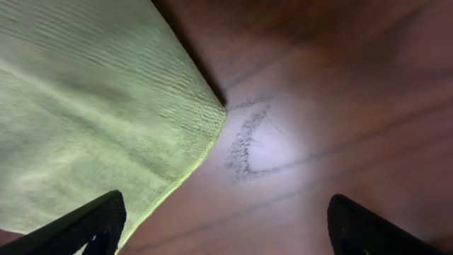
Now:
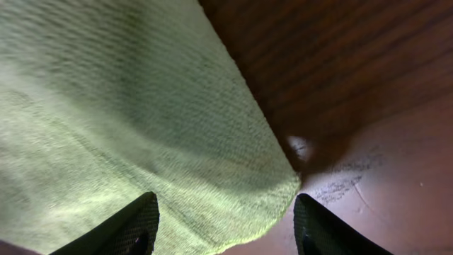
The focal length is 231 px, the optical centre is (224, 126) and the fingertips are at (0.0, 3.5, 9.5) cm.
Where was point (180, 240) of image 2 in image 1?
[144, 185]
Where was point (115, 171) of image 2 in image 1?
[79, 128]
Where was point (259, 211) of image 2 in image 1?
[198, 134]
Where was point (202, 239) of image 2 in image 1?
[161, 177]
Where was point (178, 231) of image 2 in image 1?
[140, 176]
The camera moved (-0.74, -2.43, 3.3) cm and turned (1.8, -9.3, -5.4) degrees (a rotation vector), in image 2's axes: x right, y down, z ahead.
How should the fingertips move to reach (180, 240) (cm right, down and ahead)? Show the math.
Match in image 1: (144, 185)
Lens distortion: small
Without the rotation = (144, 185) rotated by (-1.8, 9.3, 5.4) degrees = (178, 184)
Disparity in y = 184 − 240 = -56 px
Pixels from centre = 184 − 126 = 58 px
Depth = (focal length × move down − pixels from centre × move ahead) / disparity = (231 × (-2.43) − 58 × 3.3) / (-56) = (-561.33 − 191.4) / (-56) = -752.73 / (-56) = 13.4 cm
Right of the camera = (x − centre x) × depth / focal length = (180 − 224) × 13.4 / 231 = -2.6 cm
Down from the camera = (y − centre y) × depth / focal length = (240 − 126) × 13.4 / 231 = 6.6 cm
Offset = (right, down, depth) − fingertips = (-2.6, 6.6, 13.4) − (0.0, 3.5, 9.5) = (-2.6, 3.1, 3.9) cm
Between the fingers? no
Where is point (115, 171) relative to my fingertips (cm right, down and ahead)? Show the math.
Match in image 1: (79, 128)
Lens distortion: small
Without the rotation = (79, 128) rotated by (-1.8, 9.3, 5.4) degrees = (127, 124)
Disparity in y = 124 − 171 = -47 px
Pixels from centre = 124 − 126 = -2 px
Depth = (focal length × move down − pixels from centre × move ahead) / disparity = (231 × (-2.43) − (-2) × 3.3) / (-47) = (-561.33 − (-6.6)) / (-47) = -554.73 / (-47) = 11.8 cm
Right of the camera = (x − centre x) × depth / focal length = (115 − 224) × 11.8 / 231 = -5.6 cm
Down from the camera = (y − centre y) × depth / focal length = (171 − 126) × 11.8 / 231 = 2.3 cm
Offset = (right, down, depth) − fingertips = (-5.6, 2.3, 11.8) − (0.0, 3.5, 9.5) = (-5.6, -1.2, 2.3) cm
Between the fingers? no
